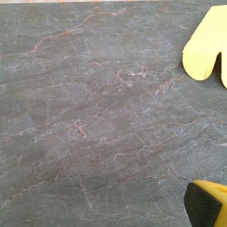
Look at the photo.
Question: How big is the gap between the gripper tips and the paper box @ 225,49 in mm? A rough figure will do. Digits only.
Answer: 225

